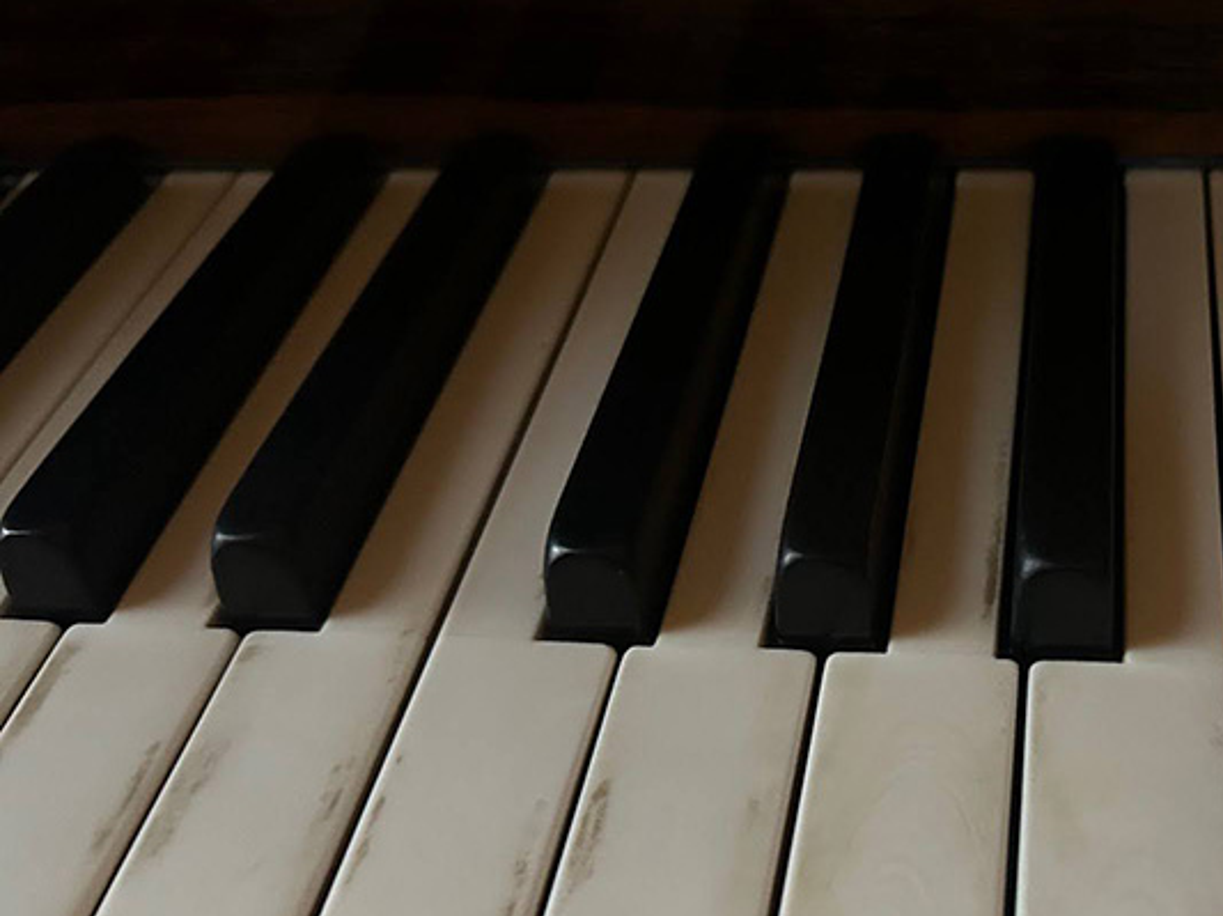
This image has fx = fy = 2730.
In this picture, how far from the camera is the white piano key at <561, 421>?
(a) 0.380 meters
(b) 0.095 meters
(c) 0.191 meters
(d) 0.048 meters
(a)
